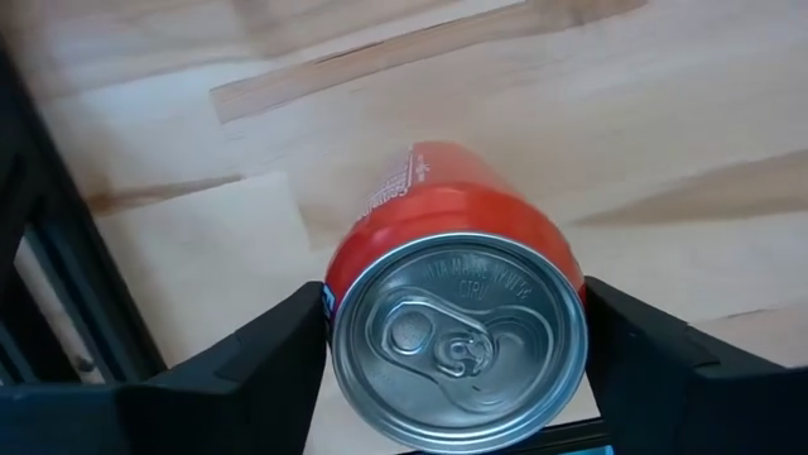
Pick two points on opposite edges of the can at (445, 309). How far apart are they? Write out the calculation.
Physical size ≈ 6.2 cm
Edge pixels: (353, 229), (560, 409)
Apparent size = √((560 - 353)² + (409 - 229)²) = 274 px
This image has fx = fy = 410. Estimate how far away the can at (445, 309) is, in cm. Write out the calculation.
Distance from the camera = focal length · physical size / apparent size = 410 · 6.2 / 274 = 9.3 cm
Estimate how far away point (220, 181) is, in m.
0.200
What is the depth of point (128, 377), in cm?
21.9
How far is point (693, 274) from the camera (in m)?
0.207
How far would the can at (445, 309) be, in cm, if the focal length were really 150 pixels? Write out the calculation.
Distance from the camera = focal length · physical size / apparent size = 150 · 6.2 / 274 = 3.4 cm
